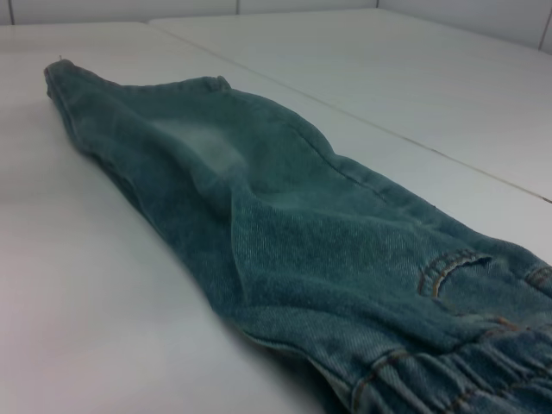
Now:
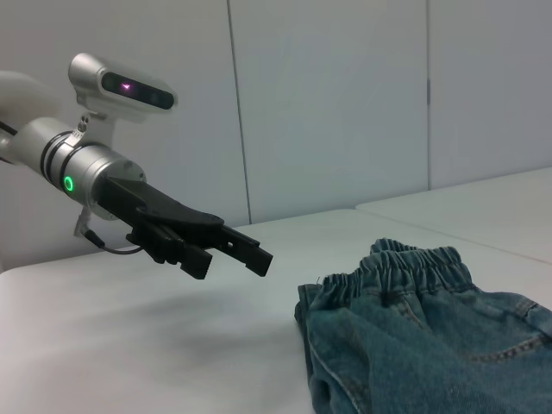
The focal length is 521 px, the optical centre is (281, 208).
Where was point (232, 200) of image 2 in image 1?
out of view
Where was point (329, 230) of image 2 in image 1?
[109, 44]
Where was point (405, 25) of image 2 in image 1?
out of view
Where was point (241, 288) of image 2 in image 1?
out of view
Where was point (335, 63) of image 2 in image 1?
out of view
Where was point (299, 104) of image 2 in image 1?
out of view
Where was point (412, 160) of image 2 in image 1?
out of view
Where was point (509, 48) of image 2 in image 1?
out of view
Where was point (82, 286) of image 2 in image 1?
out of view
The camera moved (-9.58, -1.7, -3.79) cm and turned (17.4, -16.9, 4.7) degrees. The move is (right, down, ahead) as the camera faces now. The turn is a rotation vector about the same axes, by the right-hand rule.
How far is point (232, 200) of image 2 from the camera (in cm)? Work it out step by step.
In image 1: out of view, so can't triangulate
Depth ≈ 91.5 cm
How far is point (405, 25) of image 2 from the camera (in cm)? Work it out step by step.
In image 1: out of view, so can't triangulate
Depth ≈ 97.6 cm
